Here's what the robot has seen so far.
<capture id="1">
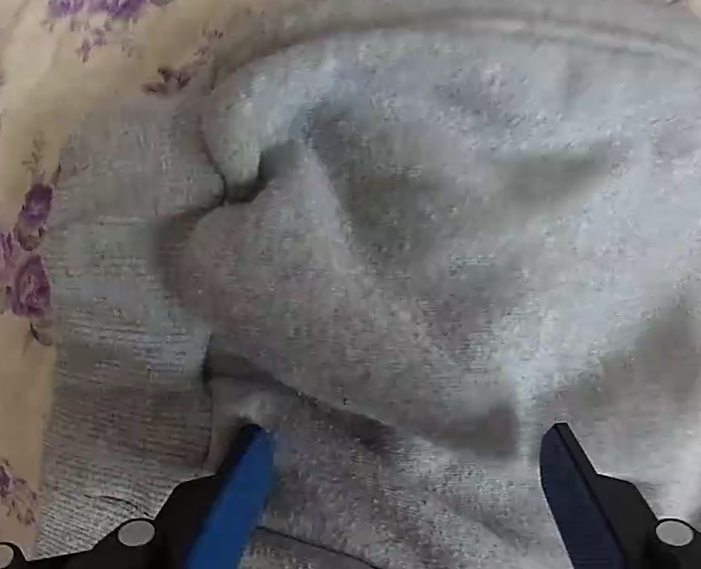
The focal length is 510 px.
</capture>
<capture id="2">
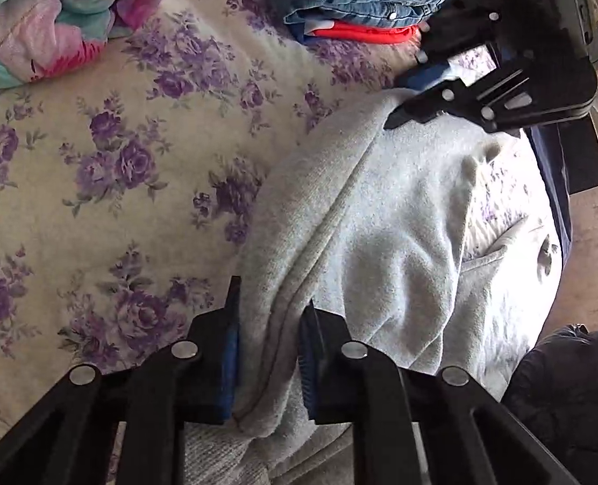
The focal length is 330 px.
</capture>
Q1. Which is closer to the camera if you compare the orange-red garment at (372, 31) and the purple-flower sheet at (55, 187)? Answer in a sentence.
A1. The purple-flower sheet is closest.

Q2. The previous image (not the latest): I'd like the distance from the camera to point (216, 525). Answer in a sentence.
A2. Point (216, 525) sits about 8.0 centimeters away.

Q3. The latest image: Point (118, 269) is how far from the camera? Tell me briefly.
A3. Depth: 13.8 centimeters.

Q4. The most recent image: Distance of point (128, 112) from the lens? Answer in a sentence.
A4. It's roughly 14.3 centimeters from the lens.

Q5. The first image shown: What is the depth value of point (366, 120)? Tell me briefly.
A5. About 11.9 centimeters from the camera.

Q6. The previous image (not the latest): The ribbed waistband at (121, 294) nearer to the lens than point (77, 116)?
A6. yes

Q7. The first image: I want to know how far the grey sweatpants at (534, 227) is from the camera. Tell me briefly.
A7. 11.8 centimeters from the camera.

